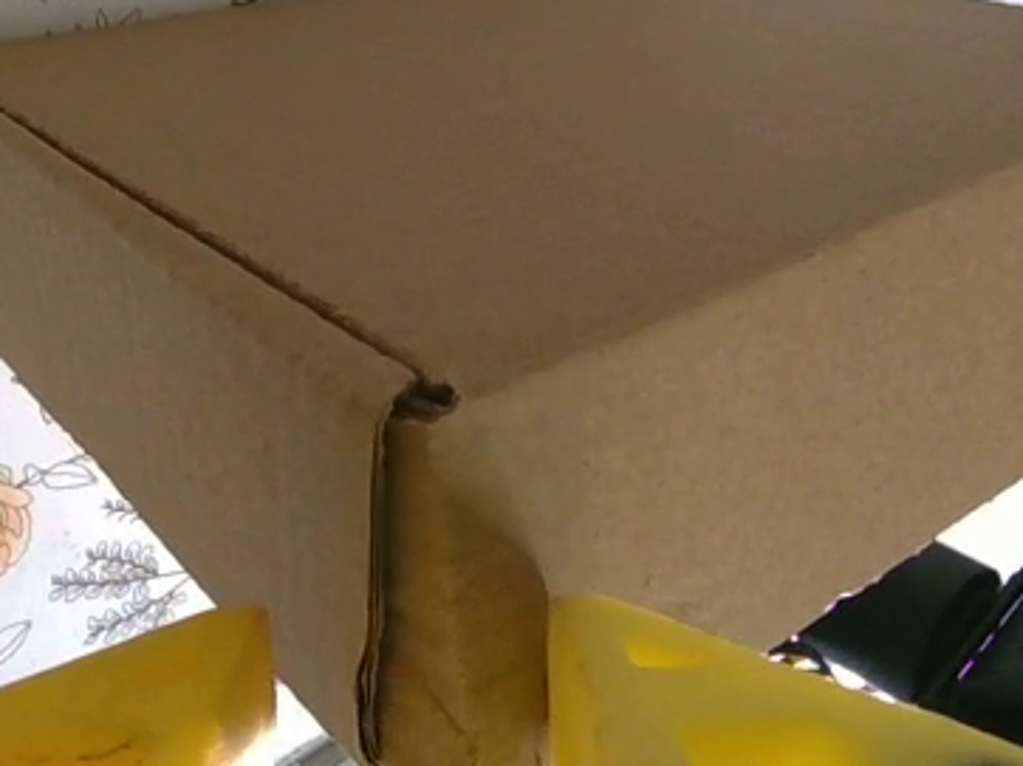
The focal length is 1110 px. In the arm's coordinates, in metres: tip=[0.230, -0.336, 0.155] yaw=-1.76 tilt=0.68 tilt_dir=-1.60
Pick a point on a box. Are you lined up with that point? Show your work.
Box: at (665, 281)
Spot straight below the gripper: (368, 622)
Gap right in the picture ≈ 0.033 m
Gap up in the picture ≈ 0.025 m
Picture right, in the arm's axes = (cos(yaw), sin(yaw)) = (cos(-1.76), sin(-1.76)) = (-0.188, -0.982)
Picture up, in the arm's axes = (-sin(yaw), cos(yaw)) = (0.982, -0.188)
Move = gap right * picture right + gap up * picture up = 0.033 * (-0.188, -0.982) + 0.025 * (0.982, -0.188) = (0.018, -0.037) m
Goal = tip + move = (0.230, -0.336) + (0.018, -0.037) = (0.248, -0.373) m
Distance to move = sqrt(0.018^2 + (-0.037)^2) = 0.041 m
Lined up (within 0.02 m)? 0.041 >= 0.02, so no
